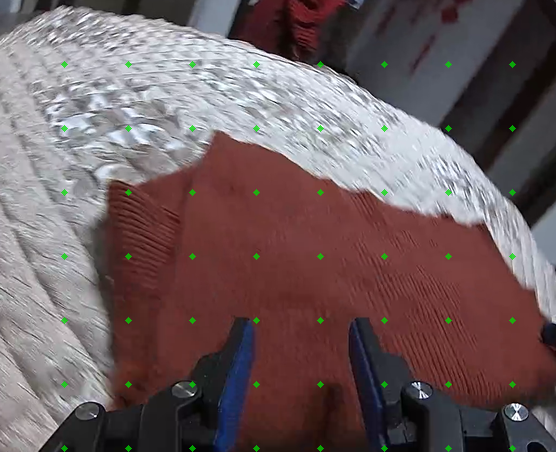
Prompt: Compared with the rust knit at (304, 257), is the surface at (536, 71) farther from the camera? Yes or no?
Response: Yes

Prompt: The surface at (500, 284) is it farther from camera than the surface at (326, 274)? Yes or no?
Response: Yes

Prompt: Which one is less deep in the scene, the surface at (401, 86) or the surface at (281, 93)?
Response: surface at (281, 93)

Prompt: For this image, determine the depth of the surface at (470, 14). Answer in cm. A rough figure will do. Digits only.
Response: 183

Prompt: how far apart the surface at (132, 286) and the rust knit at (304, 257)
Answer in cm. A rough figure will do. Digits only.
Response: 9

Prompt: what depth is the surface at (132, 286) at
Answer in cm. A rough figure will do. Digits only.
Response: 13

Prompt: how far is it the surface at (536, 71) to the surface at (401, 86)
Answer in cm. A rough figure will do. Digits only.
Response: 135

